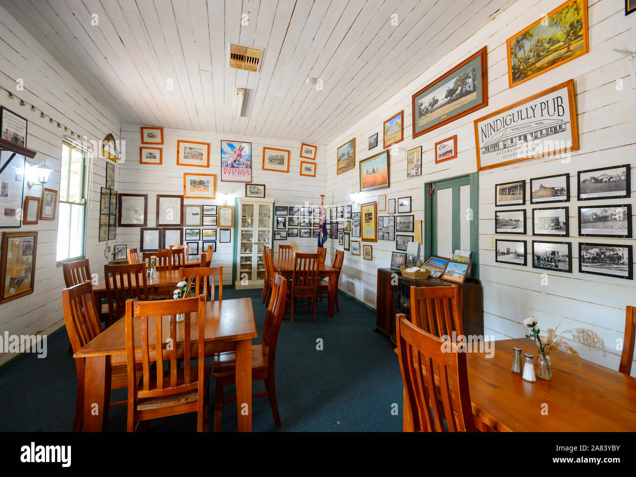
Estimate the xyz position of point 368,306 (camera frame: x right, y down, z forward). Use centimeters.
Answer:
(95, 126, 501)

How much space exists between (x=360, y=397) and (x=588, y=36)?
336 centimetres

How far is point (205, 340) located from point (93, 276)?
3887mm

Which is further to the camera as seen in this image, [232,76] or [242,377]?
[232,76]

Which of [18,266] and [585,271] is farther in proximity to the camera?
[18,266]

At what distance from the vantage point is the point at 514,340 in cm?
181

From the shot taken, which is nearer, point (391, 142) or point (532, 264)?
point (532, 264)

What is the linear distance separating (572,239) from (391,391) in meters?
1.94

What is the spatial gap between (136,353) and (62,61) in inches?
167

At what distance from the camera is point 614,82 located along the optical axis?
1849 millimetres

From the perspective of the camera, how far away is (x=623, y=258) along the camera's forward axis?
1800mm

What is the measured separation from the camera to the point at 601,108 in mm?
1915

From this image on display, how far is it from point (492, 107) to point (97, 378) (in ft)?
12.8

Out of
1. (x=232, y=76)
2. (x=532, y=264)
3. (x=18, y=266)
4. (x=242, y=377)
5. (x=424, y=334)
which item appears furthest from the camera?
(x=232, y=76)

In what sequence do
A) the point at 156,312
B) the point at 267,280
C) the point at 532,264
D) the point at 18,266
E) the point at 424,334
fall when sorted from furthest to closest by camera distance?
the point at 267,280 > the point at 18,266 > the point at 532,264 > the point at 156,312 > the point at 424,334

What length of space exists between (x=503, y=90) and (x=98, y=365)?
12.8ft

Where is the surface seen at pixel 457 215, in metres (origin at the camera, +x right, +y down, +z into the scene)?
(1.67, -0.27, 3.20)

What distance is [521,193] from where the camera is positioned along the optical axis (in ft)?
8.03

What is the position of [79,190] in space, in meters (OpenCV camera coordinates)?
(-3.77, -0.77, 4.31)

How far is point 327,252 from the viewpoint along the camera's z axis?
23.8 feet

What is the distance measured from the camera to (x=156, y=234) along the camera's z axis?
601 cm

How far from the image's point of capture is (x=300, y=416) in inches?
83.5

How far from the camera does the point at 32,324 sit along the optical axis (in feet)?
10.6
